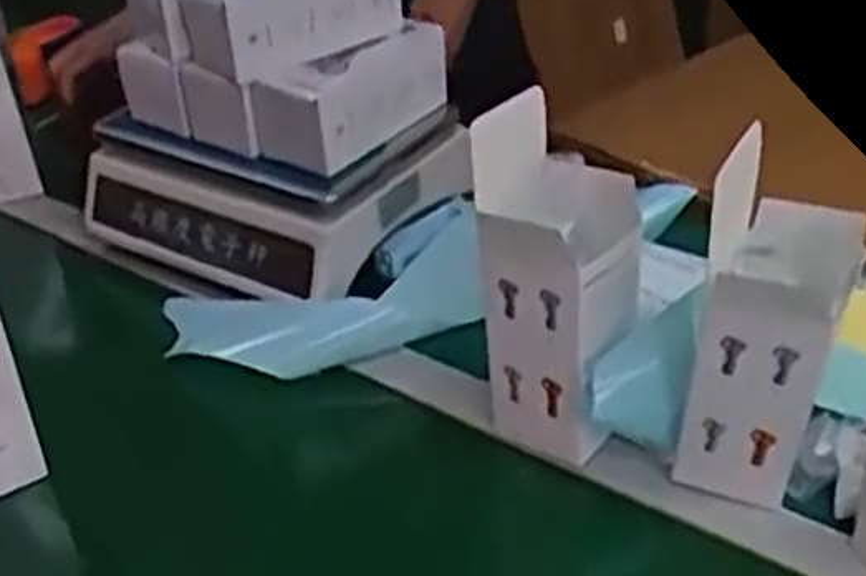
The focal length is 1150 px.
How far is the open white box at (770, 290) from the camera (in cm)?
69.5
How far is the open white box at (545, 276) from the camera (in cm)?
75.7
